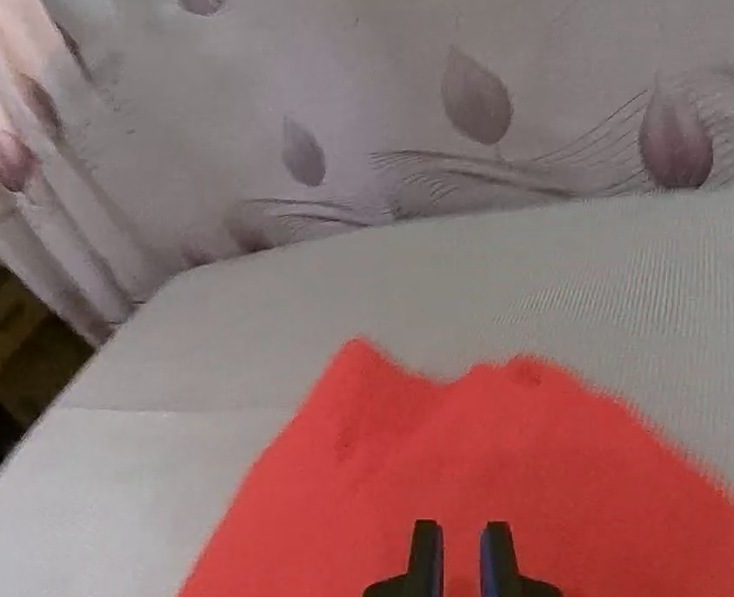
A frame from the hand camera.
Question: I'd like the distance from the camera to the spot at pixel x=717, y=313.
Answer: Approx. 238mm.

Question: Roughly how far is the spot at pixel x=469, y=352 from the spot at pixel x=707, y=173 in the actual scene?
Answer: Approx. 234mm.

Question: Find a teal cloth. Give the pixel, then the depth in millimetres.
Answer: Not in this picture.

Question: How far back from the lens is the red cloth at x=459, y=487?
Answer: Approx. 192mm.

